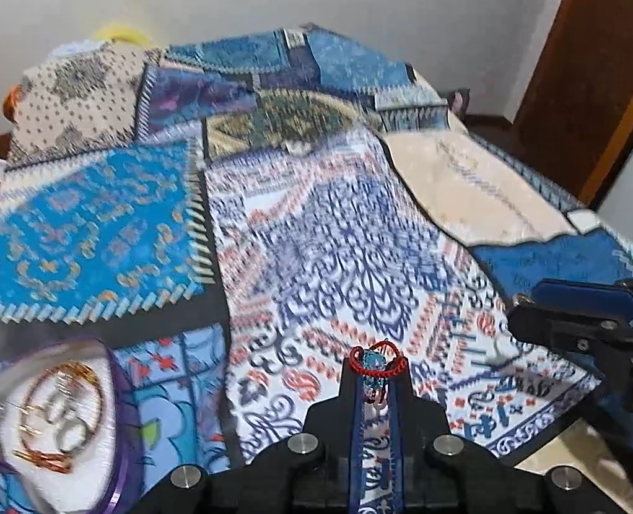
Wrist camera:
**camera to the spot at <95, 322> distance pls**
22.2 centimeters

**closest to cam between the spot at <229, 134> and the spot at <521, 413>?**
the spot at <521, 413>

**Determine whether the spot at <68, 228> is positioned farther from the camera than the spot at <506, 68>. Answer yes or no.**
no

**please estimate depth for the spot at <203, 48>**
68.1 centimeters

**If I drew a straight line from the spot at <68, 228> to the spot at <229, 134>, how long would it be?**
22.8 centimeters

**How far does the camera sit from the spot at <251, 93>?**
63.2 centimeters

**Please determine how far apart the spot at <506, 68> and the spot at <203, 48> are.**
186.3 centimeters

